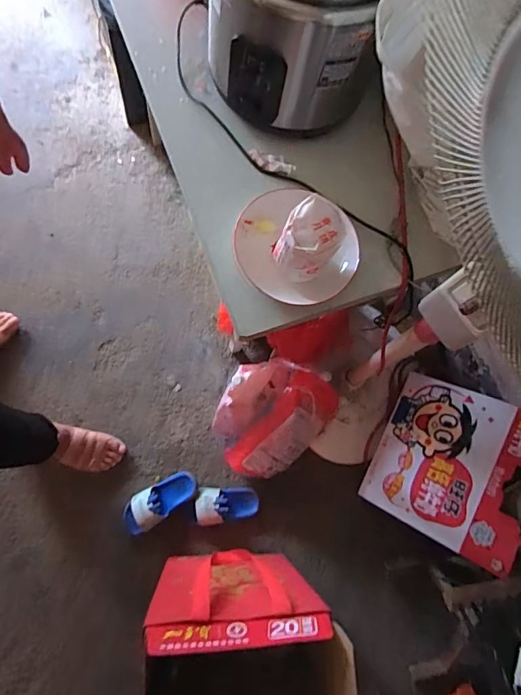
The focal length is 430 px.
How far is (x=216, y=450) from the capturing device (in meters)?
1.091

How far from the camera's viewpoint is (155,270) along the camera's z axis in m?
1.203

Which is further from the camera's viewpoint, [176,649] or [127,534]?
[127,534]

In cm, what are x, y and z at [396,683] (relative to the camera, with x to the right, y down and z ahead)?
(32.3, 79.4, 101.0)

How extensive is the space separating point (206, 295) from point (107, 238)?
0.328 metres

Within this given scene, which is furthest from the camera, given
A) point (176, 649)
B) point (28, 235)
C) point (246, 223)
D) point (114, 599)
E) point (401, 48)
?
point (28, 235)

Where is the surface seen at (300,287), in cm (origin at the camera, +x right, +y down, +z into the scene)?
(6.5, -9.6, 68.6)

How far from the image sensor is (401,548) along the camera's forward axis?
1.042 meters

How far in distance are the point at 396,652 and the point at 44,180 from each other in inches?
61.50

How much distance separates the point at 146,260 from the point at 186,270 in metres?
0.116

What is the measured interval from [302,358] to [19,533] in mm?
787

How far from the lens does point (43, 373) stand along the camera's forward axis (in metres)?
1.085

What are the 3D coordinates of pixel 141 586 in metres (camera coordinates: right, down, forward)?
(-0.282, 0.563, 1.008)

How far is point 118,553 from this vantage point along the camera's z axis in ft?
3.365

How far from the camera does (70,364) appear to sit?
110.3 cm

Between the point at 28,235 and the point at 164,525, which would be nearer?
the point at 164,525

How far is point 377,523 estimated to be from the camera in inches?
41.60

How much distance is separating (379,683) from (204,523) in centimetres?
56.2

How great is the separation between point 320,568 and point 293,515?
0.461 ft

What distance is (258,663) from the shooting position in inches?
28.83

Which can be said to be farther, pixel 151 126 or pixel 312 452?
pixel 151 126

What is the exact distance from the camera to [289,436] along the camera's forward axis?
3.295 feet

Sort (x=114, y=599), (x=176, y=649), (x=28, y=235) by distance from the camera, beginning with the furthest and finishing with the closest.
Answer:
(x=28, y=235)
(x=114, y=599)
(x=176, y=649)
